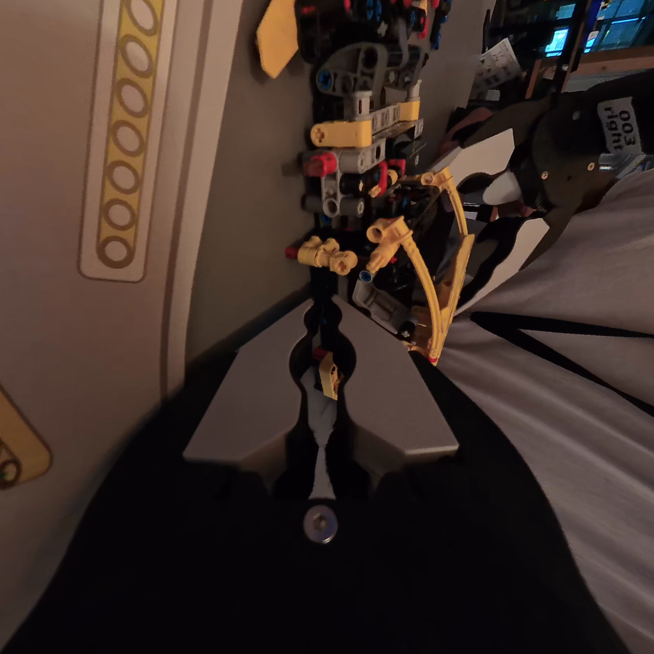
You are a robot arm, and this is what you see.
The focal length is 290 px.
<question>What's nearer the camera in this picture, the point at <401, 387> or the lego model @ <370, 190>?</question>
<answer>the point at <401, 387></answer>
<question>What's nearer the camera in this picture, the point at <99, 451> or the point at <600, 151>?</question>
<answer>the point at <99, 451></answer>
<question>What's nearer the camera in this picture, the point at <271, 141> or the point at <141, 609>?</question>
<answer>the point at <141, 609></answer>
<question>What's nearer the camera in this picture, the point at <283, 623> or the point at <637, 89>?</question>
<answer>the point at <283, 623></answer>
<question>Tell me the distance between the point at <99, 451> and the lego model @ <370, 190>.</question>
<answer>12.3 centimetres</answer>
<question>Distance from the point at <637, 89> to the point at <283, 623>?</question>
<answer>29.2 centimetres</answer>
<question>So how far is the point at <141, 609> from the point at <271, 141>?</question>
<answer>12.2 centimetres</answer>
